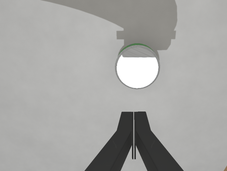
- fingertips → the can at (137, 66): 15.4 cm
